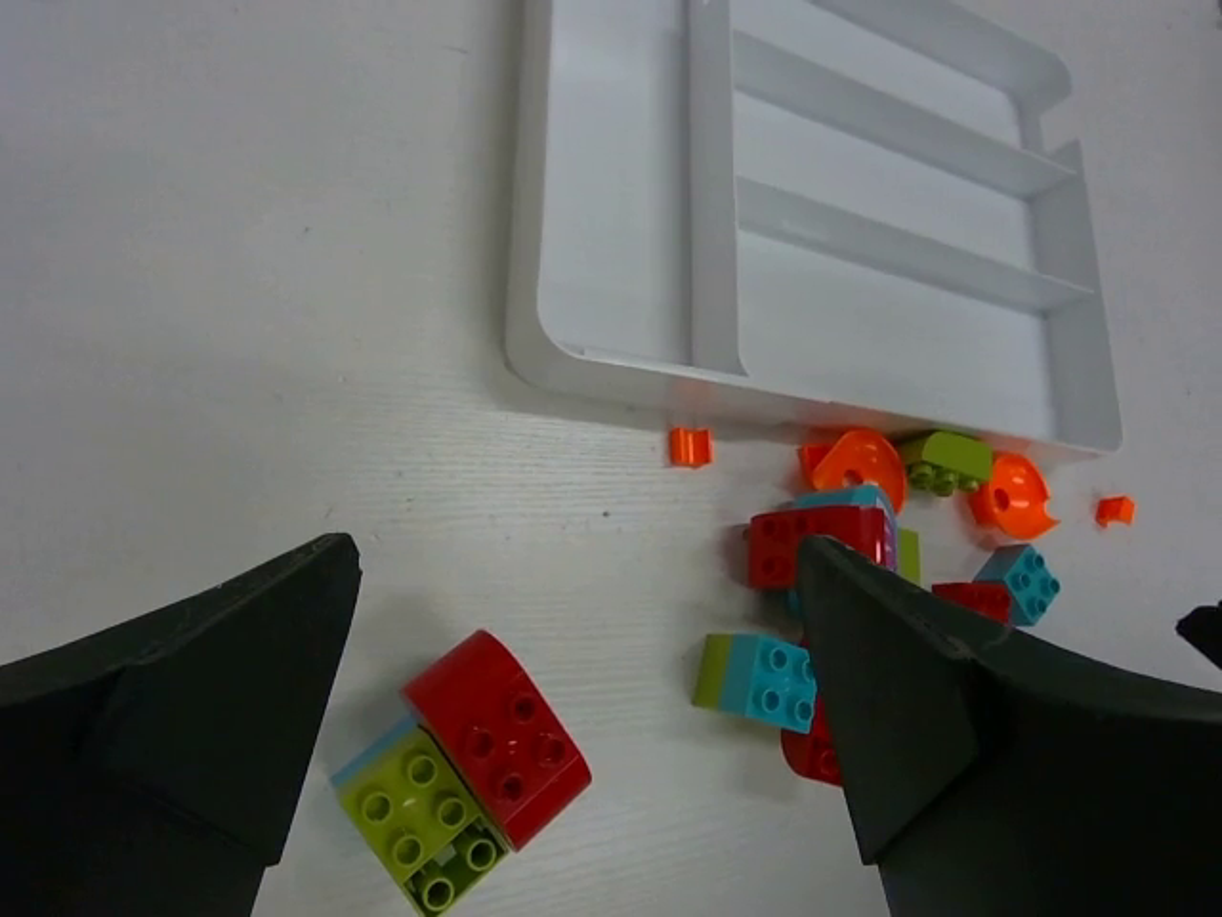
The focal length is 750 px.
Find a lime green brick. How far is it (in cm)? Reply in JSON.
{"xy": [413, 810], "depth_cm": 22.3}
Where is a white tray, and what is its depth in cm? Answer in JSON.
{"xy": [837, 234], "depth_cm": 38.2}
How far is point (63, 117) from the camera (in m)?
0.256
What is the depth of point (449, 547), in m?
0.284
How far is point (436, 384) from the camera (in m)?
0.294
